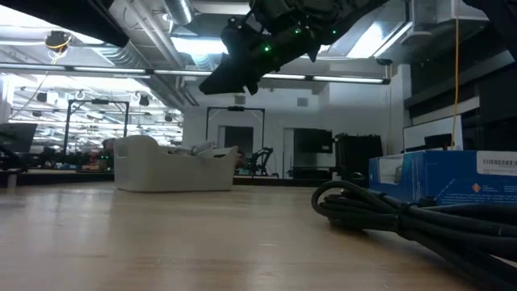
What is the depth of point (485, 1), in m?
0.42
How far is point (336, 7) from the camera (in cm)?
42.8
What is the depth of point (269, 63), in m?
0.46
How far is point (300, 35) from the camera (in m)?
0.45
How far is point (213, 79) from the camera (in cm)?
46.0
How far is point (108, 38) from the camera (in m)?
0.21
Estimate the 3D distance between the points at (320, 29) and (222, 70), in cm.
17.9
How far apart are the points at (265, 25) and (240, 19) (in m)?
0.06
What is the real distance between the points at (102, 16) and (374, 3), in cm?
42.7
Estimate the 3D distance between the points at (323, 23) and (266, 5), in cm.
10.8
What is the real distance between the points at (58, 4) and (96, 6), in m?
0.03
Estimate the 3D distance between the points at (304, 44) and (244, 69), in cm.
12.8
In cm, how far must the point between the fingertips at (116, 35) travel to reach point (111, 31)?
0.9
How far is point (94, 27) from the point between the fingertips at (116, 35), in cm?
1.7
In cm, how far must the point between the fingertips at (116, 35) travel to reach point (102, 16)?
1.7
